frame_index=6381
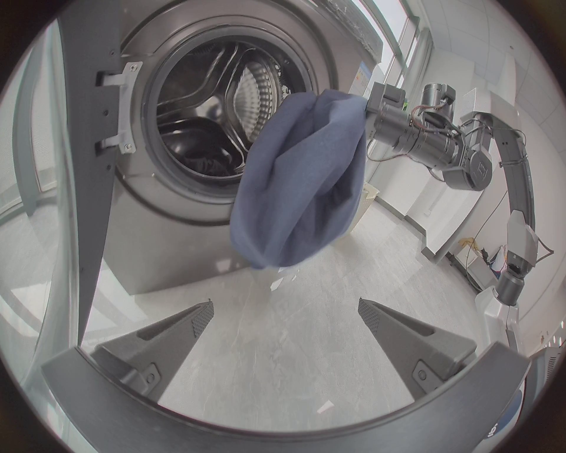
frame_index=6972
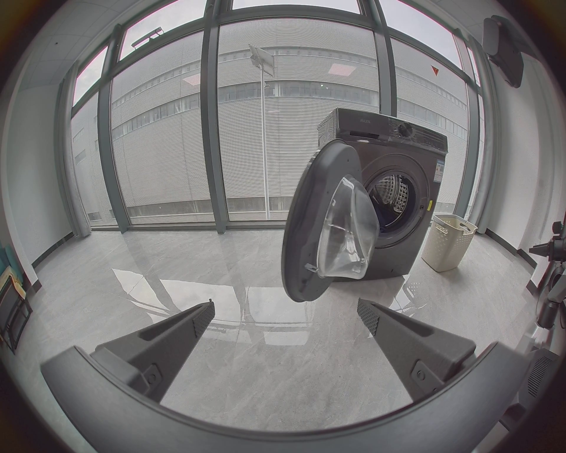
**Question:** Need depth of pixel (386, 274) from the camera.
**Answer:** approximately 772 millimetres

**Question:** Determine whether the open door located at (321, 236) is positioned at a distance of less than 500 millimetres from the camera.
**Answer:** yes

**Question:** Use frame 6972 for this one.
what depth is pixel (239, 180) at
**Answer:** approximately 1323 millimetres

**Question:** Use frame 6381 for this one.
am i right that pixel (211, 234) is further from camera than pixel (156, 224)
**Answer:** yes

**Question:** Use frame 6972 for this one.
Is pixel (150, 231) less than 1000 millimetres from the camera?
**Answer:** no

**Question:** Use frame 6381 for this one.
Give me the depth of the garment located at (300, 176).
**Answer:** approximately 149 millimetres

